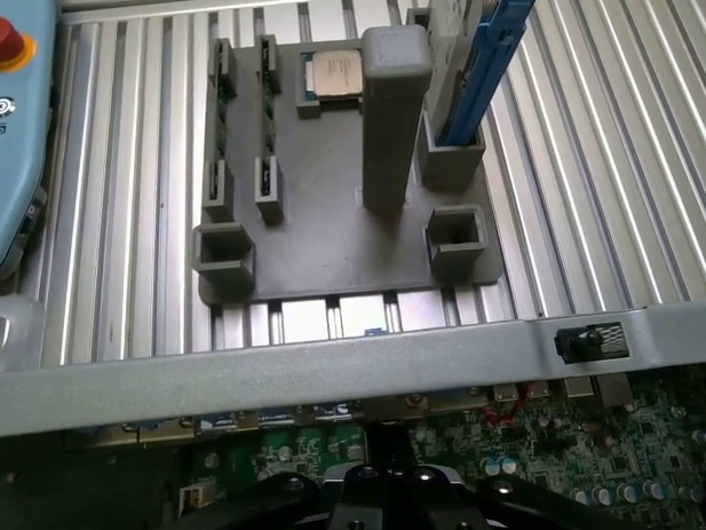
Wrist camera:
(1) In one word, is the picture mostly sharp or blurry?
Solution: Sharp
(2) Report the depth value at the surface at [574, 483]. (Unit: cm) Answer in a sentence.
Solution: It's about 24.6 centimetres away.
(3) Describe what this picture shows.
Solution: A grey fixture holding a processor and other parts stands on a ridged surface, with a green circuit board behind a metal edge in the foreground and part of a blue device with a red button at the upper left.
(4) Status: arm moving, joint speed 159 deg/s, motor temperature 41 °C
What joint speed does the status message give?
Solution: The joint speed is 159 deg/s.
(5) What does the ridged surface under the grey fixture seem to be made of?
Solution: Silver-coloured metal
